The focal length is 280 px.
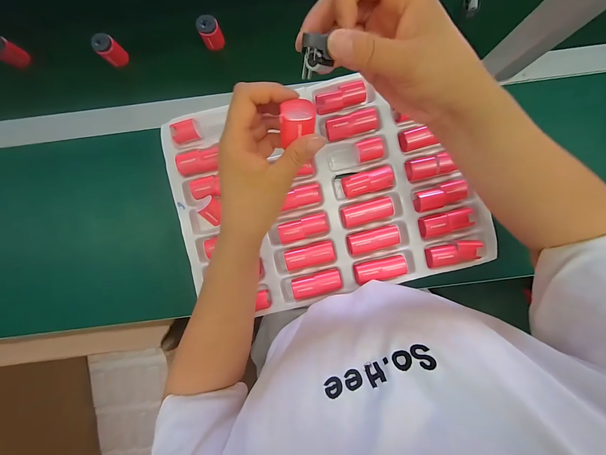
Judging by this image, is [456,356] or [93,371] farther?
[93,371]

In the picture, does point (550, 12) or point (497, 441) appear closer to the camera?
point (497, 441)

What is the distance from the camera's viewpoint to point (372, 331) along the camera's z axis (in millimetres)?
256

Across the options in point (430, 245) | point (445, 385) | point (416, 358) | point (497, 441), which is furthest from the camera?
point (430, 245)

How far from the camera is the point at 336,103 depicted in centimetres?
40.0

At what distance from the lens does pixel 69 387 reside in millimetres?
618

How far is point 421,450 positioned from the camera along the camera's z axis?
0.590 ft

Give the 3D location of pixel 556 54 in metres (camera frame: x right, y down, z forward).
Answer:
(0.453, -0.308, 0.492)

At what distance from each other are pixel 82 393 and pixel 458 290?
862 mm

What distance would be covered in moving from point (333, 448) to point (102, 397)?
74.1 cm

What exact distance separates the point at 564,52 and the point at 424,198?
0.397m

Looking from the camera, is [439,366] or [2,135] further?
[2,135]

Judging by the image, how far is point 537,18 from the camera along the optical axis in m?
0.318

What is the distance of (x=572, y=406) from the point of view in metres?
0.179

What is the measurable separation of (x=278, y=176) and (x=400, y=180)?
243mm

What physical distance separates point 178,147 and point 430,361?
419 mm

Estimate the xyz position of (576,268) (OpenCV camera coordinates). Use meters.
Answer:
(0.252, 0.037, 0.254)

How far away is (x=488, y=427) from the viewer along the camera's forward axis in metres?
0.179

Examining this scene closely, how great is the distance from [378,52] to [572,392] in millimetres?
266

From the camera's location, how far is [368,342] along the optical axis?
0.246 m

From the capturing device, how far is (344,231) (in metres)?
0.413

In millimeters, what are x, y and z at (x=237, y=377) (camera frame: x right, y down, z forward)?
(-77, 176, 325)

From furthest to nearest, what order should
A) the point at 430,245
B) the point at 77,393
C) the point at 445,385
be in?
the point at 77,393 > the point at 430,245 > the point at 445,385
